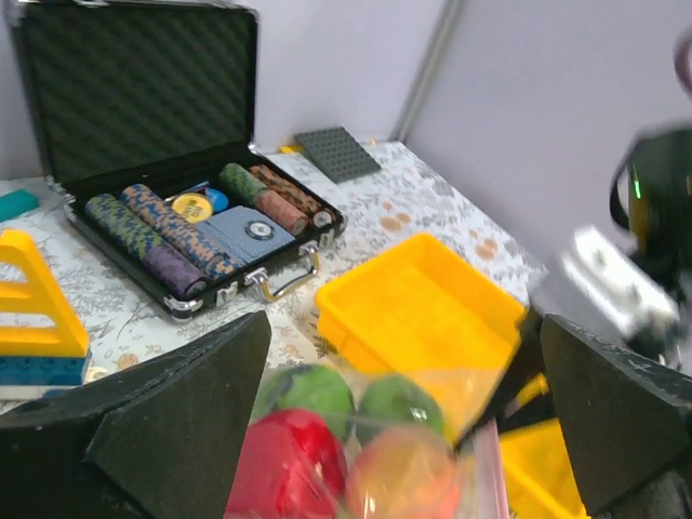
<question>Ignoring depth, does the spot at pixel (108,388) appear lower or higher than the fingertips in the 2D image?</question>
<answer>lower</answer>
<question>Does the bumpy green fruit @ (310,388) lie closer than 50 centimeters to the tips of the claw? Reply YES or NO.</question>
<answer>YES</answer>
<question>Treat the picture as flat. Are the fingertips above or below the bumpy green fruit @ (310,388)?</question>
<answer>above</answer>
